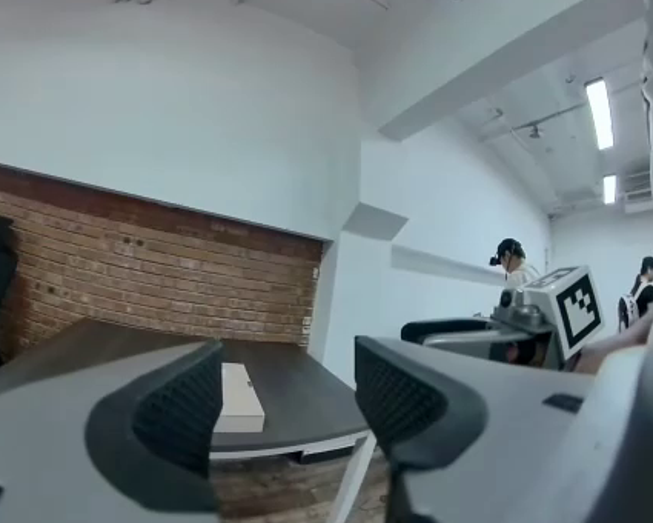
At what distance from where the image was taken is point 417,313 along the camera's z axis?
1.958m

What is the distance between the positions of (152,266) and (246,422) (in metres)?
0.940

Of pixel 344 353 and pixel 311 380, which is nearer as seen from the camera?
pixel 311 380

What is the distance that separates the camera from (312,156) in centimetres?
134.3

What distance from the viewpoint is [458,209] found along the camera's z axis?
2.114 meters

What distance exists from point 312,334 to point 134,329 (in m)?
1.017

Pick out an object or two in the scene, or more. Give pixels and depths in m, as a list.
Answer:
- brick wall (149,269): 1.013 m
- folder (241,399): 0.602 m

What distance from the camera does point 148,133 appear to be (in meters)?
0.854

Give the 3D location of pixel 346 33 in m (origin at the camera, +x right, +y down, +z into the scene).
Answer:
(0.248, -1.887, 1.400)

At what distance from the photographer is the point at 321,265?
4.945ft

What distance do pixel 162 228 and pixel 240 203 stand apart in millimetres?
458

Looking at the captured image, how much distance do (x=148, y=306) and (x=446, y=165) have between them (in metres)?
2.642

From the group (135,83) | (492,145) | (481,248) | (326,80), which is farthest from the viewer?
(492,145)

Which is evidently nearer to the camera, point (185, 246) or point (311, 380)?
point (311, 380)

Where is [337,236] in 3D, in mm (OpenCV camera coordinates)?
(66, -152, 1398)

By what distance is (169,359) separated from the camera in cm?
6.5

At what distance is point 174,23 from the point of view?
824 millimetres

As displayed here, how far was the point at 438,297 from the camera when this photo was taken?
2.114 metres
